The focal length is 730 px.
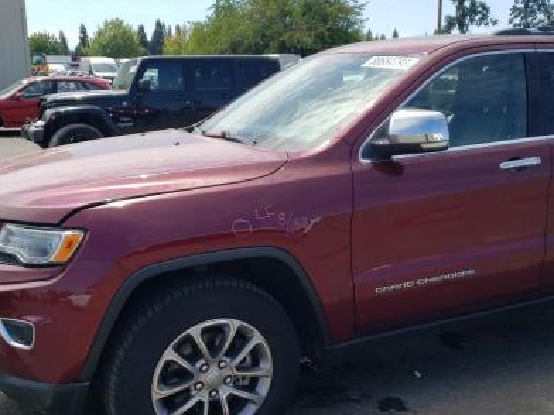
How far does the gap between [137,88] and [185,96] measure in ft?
2.58

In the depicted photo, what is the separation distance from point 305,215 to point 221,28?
41291 mm

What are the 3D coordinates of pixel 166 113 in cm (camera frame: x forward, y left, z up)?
(1228, 183, 155)

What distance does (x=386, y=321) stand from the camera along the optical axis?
11.3 ft

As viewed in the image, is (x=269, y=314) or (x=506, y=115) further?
(x=506, y=115)

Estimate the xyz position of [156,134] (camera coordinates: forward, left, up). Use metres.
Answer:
(4.32, 0.70, 0.42)

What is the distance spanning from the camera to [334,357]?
3407 millimetres

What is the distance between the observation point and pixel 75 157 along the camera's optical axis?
364 cm

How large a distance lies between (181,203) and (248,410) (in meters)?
0.98

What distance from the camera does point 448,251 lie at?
3.50 metres

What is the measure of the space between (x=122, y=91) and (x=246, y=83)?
208cm

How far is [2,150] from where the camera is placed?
15.8 metres

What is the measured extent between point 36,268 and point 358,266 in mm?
1363

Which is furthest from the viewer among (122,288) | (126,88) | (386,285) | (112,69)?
(112,69)

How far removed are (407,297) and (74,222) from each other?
157 cm

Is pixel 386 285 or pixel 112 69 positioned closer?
pixel 386 285

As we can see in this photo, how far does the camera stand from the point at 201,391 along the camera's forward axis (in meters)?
3.09

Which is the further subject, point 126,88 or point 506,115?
point 126,88

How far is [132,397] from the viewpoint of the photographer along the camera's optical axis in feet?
9.60

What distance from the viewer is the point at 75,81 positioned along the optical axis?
18549mm

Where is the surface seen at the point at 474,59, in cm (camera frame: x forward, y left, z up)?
(375, -103, 77)

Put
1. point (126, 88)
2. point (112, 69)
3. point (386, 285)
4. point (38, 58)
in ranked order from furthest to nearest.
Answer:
point (38, 58), point (112, 69), point (126, 88), point (386, 285)

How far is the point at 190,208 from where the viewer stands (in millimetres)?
2950
